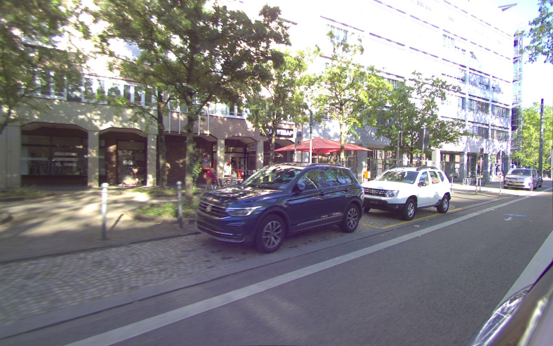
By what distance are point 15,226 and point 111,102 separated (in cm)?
885

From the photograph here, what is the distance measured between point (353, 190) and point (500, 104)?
45807mm

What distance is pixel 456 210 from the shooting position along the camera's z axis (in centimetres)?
1088

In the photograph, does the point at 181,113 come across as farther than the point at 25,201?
Yes

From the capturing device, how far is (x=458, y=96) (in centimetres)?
3528

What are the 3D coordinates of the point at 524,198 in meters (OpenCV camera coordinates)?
(14.39, 1.56, 16.36)

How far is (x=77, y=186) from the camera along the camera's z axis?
652 inches

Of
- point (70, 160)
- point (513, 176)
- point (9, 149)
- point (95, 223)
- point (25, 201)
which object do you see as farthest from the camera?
point (513, 176)

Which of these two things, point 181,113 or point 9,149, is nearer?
point 9,149

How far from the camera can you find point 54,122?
618 inches

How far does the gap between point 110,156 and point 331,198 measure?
1777 cm

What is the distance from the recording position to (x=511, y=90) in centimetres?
4150

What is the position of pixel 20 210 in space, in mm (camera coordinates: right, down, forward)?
(-7401, 1163, 8374)

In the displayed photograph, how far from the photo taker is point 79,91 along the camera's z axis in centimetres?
1081

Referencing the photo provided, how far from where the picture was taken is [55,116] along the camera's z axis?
1572 cm

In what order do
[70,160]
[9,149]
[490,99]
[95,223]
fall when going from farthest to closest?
[490,99], [70,160], [9,149], [95,223]

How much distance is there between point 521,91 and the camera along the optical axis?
42.1 meters

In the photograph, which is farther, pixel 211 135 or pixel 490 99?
pixel 490 99

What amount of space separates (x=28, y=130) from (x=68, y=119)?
3.35 metres

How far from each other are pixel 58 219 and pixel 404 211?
377 inches

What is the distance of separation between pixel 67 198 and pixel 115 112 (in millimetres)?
4826

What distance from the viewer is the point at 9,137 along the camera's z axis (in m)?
14.8

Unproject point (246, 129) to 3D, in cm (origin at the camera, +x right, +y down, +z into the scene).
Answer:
(-197, -287, 2131)
